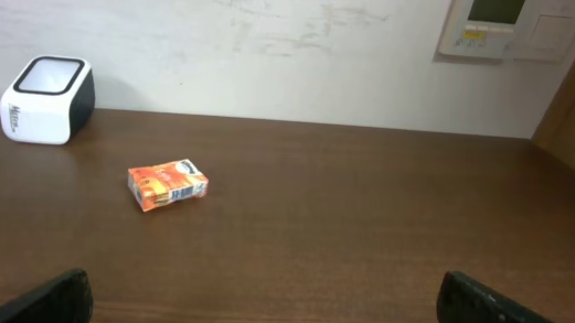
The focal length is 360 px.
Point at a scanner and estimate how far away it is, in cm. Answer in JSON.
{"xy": [49, 100], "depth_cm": 47.0}
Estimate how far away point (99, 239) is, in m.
0.341
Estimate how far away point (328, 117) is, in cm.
65.7
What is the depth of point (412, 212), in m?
0.436
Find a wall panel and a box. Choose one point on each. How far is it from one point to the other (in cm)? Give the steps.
Wall panel: pixel (498, 13), depth ≈ 58.8 cm
Box: pixel (168, 184), depth ≈ 38.7 cm
Difference in the image plane ≈ 56.1 cm
Depth difference = 58.8 − 38.7 = 20.1 cm
Distance = √(difference in the image plane² + depth difference²) = √(56.1² + 20.1²) = 59.6 cm
